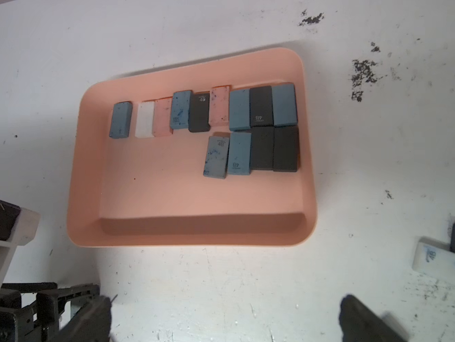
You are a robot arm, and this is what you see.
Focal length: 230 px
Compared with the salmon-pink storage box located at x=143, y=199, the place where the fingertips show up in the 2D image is lower.
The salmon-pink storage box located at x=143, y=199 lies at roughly 289 millimetres from the camera.
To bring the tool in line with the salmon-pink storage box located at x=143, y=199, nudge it left.
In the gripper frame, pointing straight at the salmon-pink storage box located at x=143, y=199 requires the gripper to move down.
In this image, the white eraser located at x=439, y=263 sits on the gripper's right.
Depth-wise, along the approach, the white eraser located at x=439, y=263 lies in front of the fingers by 87 millimetres.
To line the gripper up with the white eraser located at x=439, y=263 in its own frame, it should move 184 millimetres to the right and 64 millimetres down.
